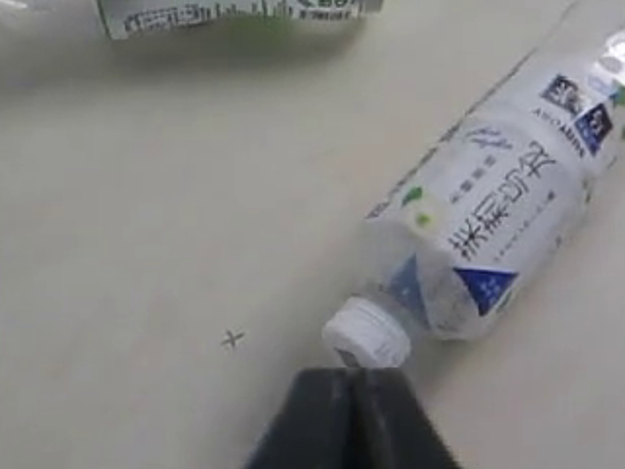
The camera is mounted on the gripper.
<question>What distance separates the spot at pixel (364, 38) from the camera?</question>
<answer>49.2cm</answer>
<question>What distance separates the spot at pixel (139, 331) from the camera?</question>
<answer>39.1cm</answer>
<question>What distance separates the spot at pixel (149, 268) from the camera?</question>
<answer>40.8cm</answer>
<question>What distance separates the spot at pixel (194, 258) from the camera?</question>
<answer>41.2cm</answer>
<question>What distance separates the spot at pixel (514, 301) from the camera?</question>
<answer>39.8cm</answer>
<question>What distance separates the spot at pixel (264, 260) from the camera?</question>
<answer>41.1cm</answer>
